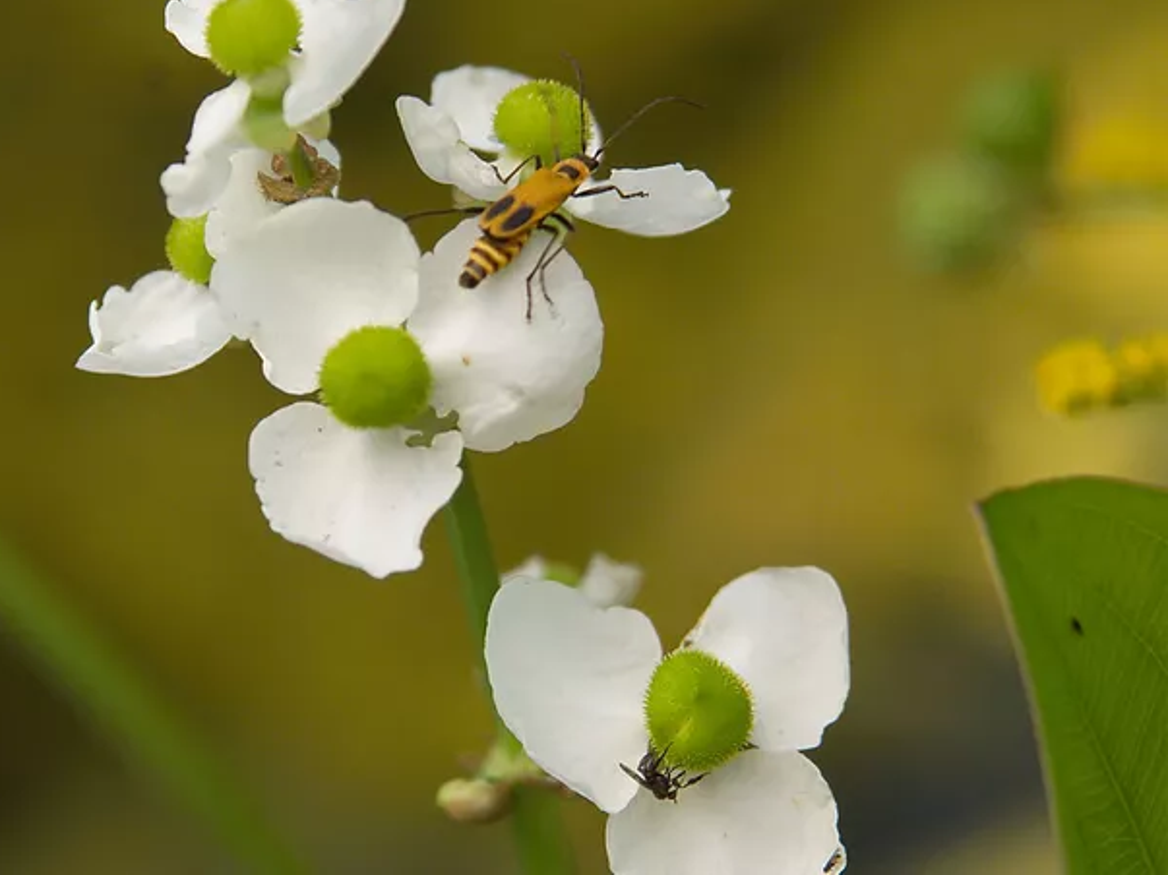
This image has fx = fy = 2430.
The distance of the white petal at pixel (572, 684) from the white flower at pixel (452, 341) is about 2 cm.
The white petal at pixel (572, 684) lies at roughly 16 cm from the camera.
The estimated distance from the spot at (417, 362) to the small black fly at pixel (659, 777) is 3 cm.
The Euclidean distance from the spot at (312, 256) to the spot at (380, 415) measures 1 cm.
Looking through the camera, the white flower at pixel (452, 341) is about 16 cm away.
The distance between the lens and the small black fly is 16 cm.
